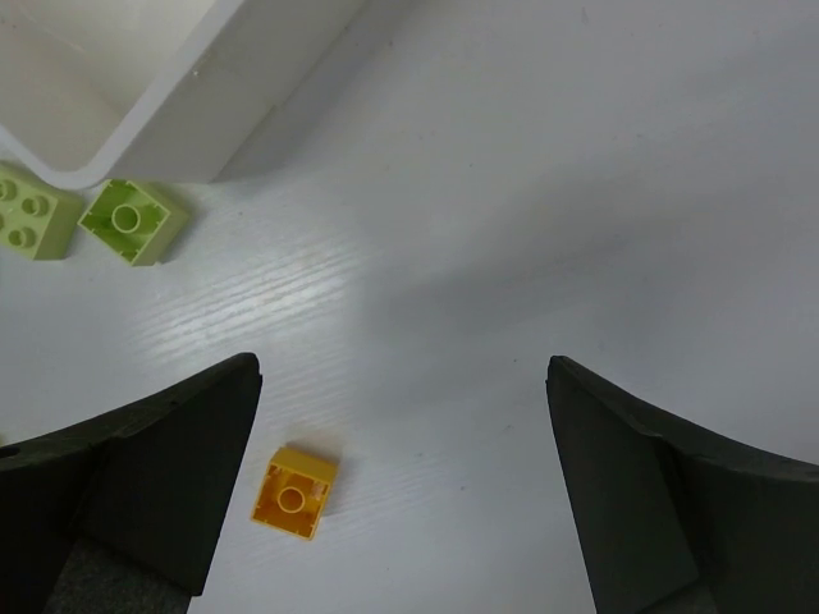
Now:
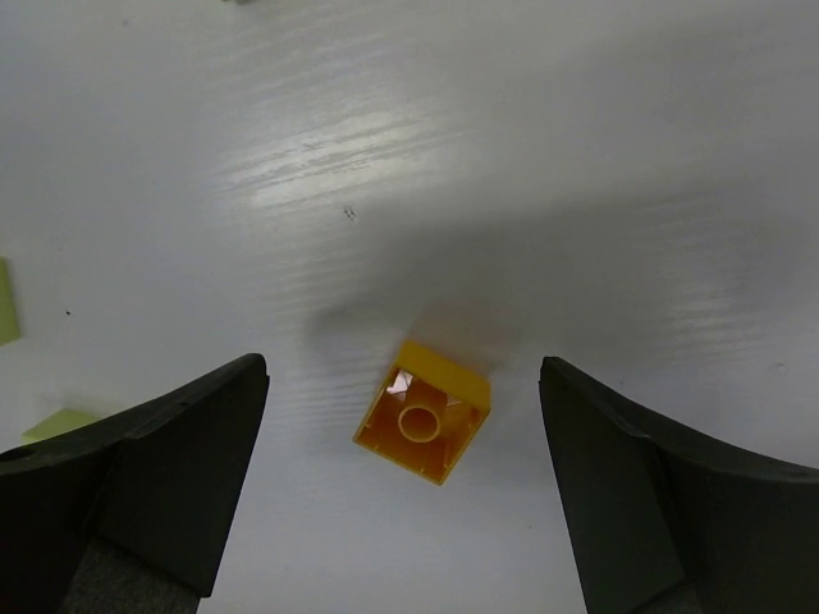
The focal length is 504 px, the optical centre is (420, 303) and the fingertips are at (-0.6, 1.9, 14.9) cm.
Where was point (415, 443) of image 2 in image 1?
[288, 513]
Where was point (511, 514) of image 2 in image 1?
[367, 558]
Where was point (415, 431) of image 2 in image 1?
[288, 505]
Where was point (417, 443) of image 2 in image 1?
[289, 513]
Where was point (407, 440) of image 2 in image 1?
[283, 511]
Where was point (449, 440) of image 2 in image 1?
[313, 510]
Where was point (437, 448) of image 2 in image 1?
[305, 516]
